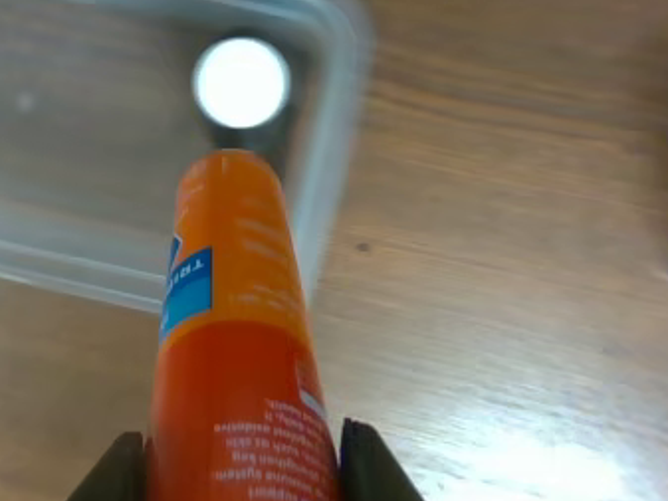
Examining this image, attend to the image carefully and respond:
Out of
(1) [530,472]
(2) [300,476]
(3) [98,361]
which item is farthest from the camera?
(1) [530,472]

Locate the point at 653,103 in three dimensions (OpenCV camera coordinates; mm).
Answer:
(157, -74, 353)

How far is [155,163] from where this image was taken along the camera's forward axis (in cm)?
33.5

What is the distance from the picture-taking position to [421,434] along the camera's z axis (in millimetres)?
378

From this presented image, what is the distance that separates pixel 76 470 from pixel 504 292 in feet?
0.87

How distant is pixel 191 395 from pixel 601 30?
323mm

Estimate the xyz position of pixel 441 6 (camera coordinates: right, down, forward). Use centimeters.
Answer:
(5.2, -12.2, 33.3)

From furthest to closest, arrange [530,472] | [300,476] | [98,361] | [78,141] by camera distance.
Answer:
1. [530,472]
2. [98,361]
3. [78,141]
4. [300,476]

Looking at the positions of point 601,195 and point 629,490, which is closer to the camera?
point 601,195

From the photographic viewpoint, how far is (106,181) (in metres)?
0.33

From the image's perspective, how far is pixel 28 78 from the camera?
0.32 metres

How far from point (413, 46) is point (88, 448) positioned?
0.947 ft

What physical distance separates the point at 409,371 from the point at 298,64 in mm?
177

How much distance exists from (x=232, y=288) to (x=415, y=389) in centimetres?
28.1

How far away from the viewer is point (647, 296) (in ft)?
1.22

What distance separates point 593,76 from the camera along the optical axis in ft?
1.14

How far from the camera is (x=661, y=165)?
0.36 meters

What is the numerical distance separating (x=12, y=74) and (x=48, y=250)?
9.8cm

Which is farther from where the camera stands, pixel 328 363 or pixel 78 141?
pixel 328 363

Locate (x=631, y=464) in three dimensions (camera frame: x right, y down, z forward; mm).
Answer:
(160, 118, 391)

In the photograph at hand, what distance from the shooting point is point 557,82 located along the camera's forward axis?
346mm

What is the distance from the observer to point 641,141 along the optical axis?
0.36m

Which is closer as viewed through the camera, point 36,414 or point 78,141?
point 78,141
